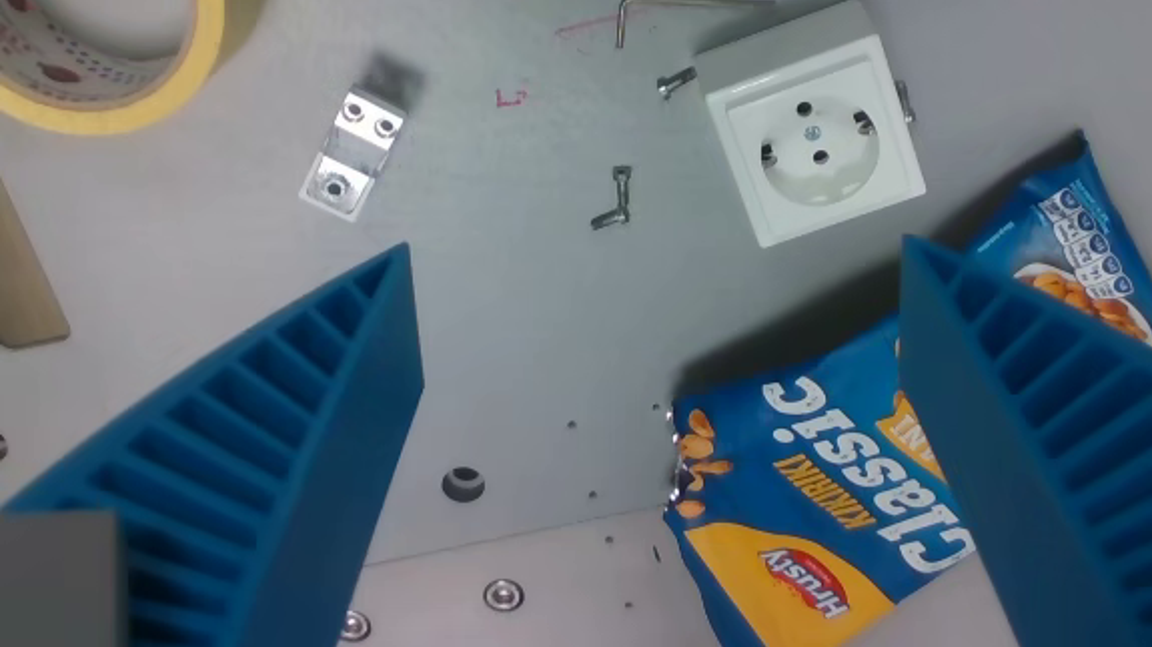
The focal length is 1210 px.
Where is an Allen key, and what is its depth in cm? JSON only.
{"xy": [692, 1], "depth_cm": 43.9}
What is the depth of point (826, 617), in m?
0.51
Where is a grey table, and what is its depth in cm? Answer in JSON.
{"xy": [499, 351], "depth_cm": 49.9}
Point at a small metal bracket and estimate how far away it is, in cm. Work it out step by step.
Position in the image: (357, 151)
Edges: (328, 136), (383, 164)
Apparent size = √((383 - 328)² + (164 - 136)²) = 62 px
True size ≈ 2.2 cm
Depth = focal length × true size / apparent size = 1210 × 2.2 / 62 = 42.9 cm
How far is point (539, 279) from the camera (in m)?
0.49
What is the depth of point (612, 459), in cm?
52.1
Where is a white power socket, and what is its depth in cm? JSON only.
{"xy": [814, 143], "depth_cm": 42.9}
